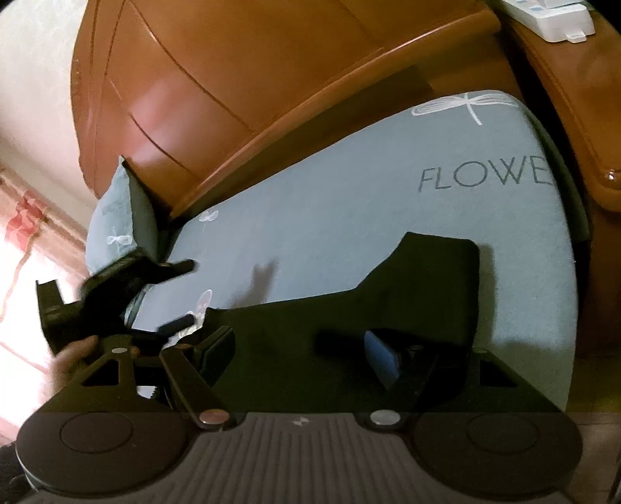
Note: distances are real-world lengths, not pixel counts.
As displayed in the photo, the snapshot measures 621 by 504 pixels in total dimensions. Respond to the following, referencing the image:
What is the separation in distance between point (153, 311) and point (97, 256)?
439 millimetres

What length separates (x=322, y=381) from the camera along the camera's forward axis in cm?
15.2

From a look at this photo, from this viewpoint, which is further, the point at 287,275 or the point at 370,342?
the point at 287,275

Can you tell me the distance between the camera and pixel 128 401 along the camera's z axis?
0.057m

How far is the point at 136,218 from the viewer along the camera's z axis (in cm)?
75.0

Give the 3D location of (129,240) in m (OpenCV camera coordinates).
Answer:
(-0.523, -0.080, 0.746)

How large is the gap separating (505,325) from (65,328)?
0.337m

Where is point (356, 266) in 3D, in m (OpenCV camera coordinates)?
(0.038, -0.001, 0.209)

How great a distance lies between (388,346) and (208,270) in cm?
40.5

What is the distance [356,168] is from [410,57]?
134mm

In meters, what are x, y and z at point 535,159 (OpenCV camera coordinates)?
(0.149, -0.070, 0.131)

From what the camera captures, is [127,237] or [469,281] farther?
[127,237]

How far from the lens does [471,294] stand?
0.378 ft

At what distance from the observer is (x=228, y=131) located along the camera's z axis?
1.432 feet

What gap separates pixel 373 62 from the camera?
237mm

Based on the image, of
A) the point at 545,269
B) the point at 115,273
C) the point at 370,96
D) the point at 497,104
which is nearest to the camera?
the point at 545,269

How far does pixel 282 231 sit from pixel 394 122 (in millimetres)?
176

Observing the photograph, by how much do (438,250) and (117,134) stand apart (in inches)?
33.16

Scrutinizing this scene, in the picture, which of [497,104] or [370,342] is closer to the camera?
[370,342]

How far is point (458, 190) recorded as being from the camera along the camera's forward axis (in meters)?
0.170

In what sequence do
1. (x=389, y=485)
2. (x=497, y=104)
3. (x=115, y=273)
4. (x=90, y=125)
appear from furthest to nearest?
(x=90, y=125), (x=115, y=273), (x=497, y=104), (x=389, y=485)

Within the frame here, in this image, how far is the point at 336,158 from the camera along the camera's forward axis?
1.049 ft

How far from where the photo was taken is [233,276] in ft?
1.207
